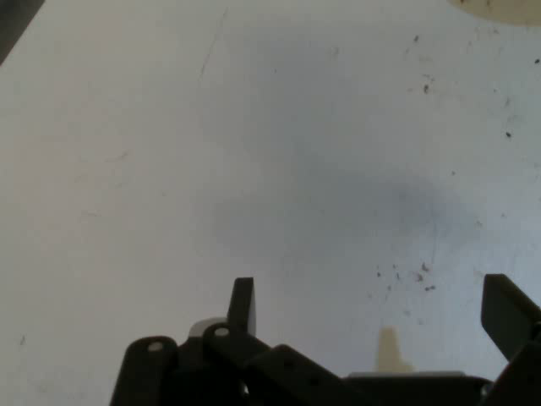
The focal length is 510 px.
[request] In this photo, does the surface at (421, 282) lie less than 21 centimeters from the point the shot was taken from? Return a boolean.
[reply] false
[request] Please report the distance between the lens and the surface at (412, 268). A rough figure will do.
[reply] 28 centimeters
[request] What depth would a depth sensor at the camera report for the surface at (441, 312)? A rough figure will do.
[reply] 27 centimeters
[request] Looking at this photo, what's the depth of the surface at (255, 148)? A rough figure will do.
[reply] 32 centimeters
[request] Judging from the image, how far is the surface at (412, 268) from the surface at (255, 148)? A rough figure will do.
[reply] 12 centimeters
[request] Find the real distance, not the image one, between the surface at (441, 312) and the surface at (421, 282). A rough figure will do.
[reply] 2 centimeters
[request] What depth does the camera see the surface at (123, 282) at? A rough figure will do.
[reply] 31 centimeters
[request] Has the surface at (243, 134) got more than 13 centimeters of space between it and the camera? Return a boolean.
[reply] true
